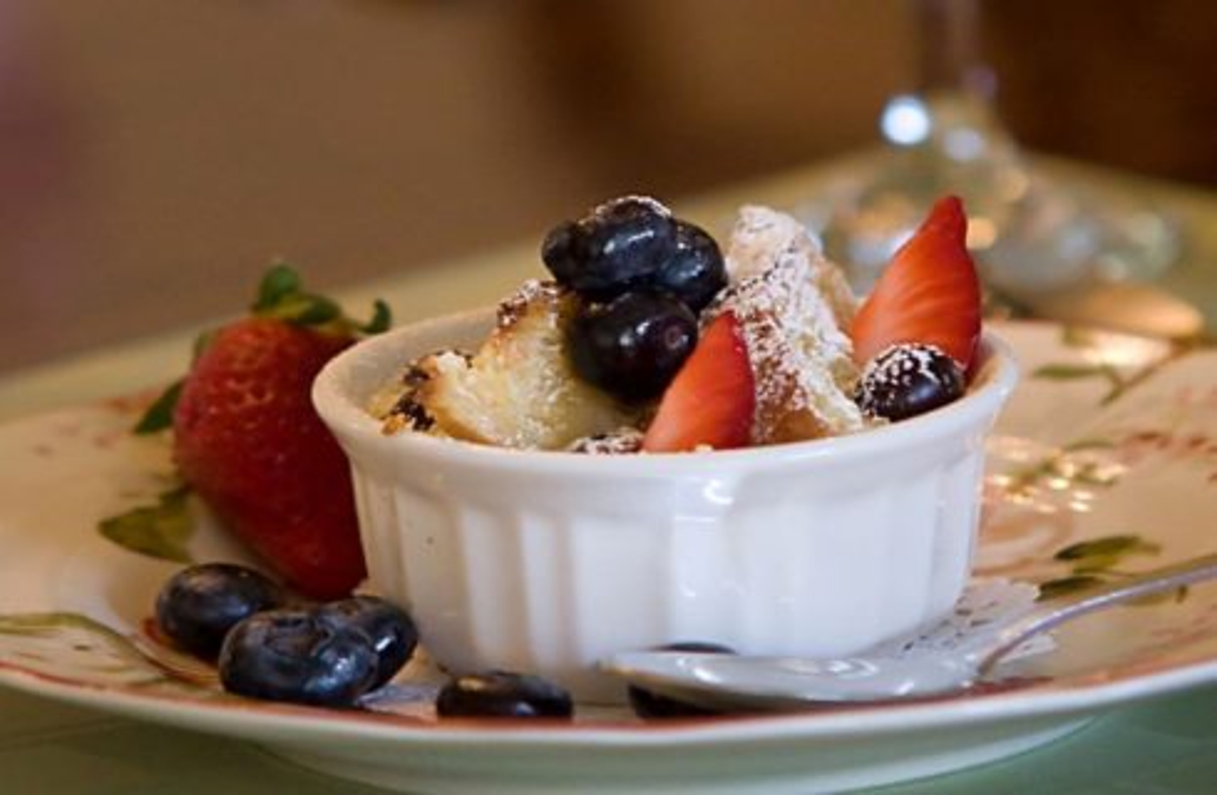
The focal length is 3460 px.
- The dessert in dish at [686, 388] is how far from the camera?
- Approximately 0.431 m.
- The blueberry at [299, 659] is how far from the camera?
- Approximately 0.418 m.
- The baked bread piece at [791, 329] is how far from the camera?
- Approximately 0.447 m.
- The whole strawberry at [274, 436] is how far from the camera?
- Approximately 0.514 m.
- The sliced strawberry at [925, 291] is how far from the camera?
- Approximately 0.467 m.
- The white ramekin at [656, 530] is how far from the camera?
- Approximately 0.428 m.
